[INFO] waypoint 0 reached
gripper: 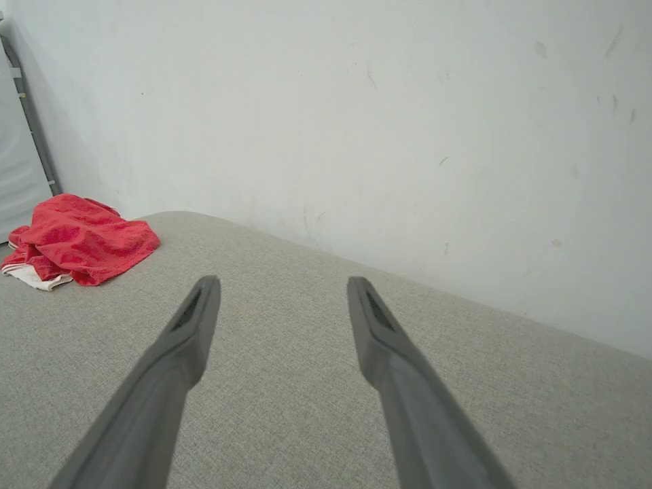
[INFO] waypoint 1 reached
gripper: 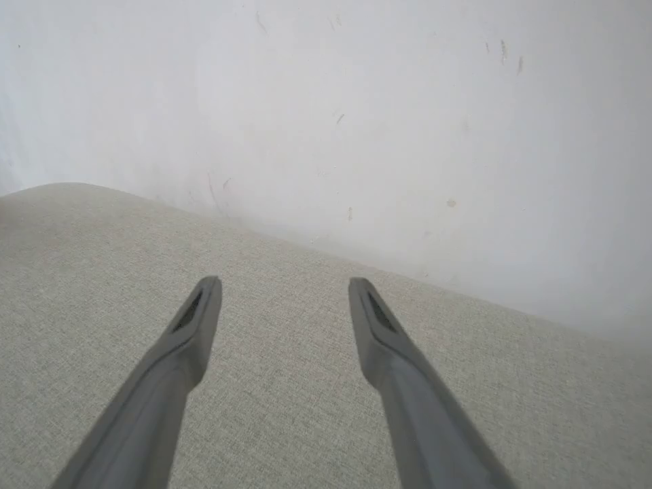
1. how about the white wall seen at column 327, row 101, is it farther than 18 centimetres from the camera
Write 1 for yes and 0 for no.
1
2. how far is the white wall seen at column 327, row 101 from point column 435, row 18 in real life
About 14.2 centimetres.
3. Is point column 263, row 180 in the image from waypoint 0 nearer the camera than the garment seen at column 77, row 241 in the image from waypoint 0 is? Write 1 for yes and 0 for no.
0
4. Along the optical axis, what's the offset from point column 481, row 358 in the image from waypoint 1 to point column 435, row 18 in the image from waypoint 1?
About 8.3 centimetres.
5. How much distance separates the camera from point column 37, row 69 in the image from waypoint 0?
About 110.7 centimetres.
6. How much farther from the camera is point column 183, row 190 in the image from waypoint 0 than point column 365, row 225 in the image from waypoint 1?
37.1 centimetres.
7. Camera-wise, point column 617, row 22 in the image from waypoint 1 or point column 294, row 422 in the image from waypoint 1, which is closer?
Point column 294, row 422 in the image from waypoint 1.
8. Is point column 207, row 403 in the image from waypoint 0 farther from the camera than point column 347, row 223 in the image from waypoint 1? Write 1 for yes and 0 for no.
0
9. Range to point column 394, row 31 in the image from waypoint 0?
About 44.2 centimetres.
